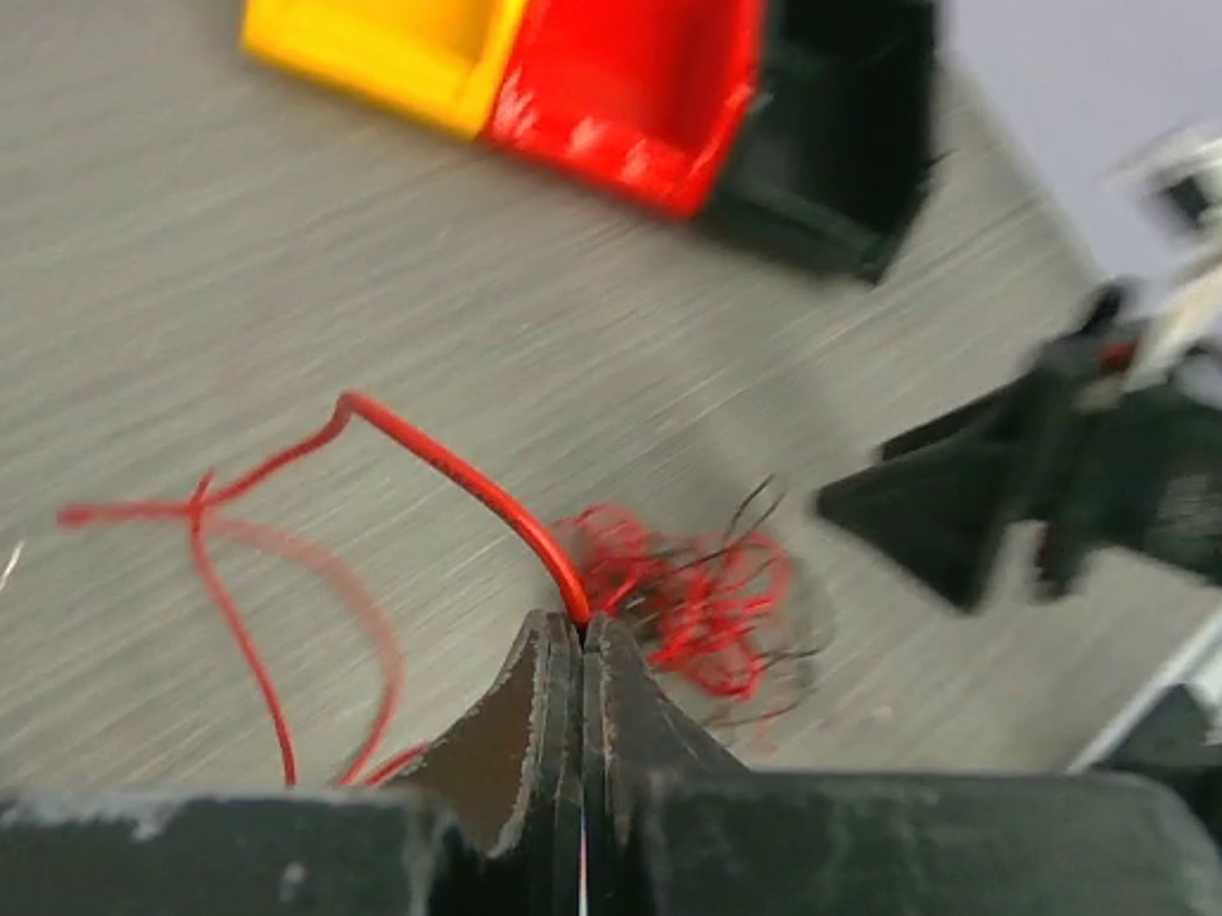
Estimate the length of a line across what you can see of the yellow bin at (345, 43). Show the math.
Physical size ≈ 12.9 cm
Edges: (243, 43), (511, 43)
Size in the image = 511 − 243 = 268 px
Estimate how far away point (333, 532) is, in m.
0.42
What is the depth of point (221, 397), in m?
0.42
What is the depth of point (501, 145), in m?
0.49
